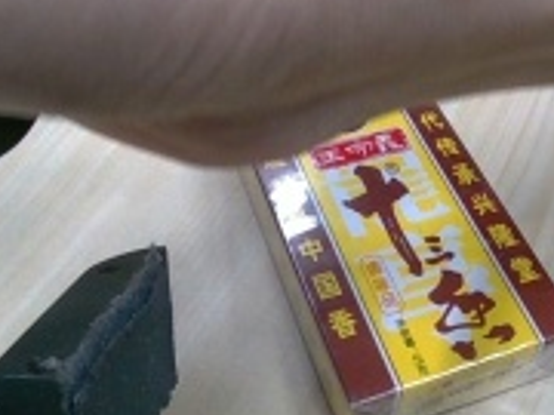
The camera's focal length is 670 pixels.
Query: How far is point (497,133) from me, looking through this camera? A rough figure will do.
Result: 0.22 meters.
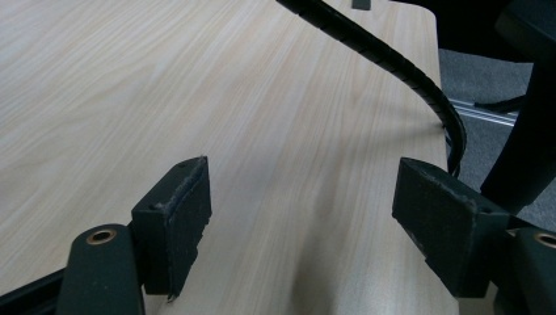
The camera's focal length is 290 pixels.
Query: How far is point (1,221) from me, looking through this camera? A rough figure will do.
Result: 0.15 meters.
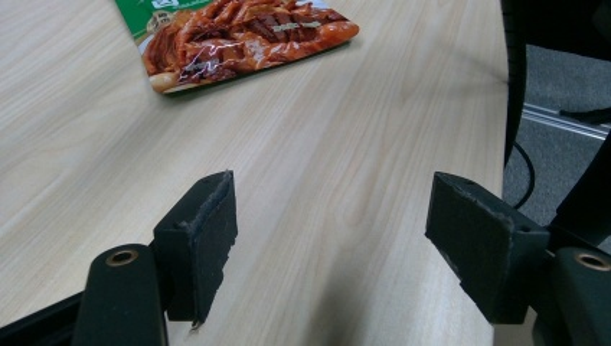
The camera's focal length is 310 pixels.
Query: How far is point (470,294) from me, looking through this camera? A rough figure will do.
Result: 0.08 meters.
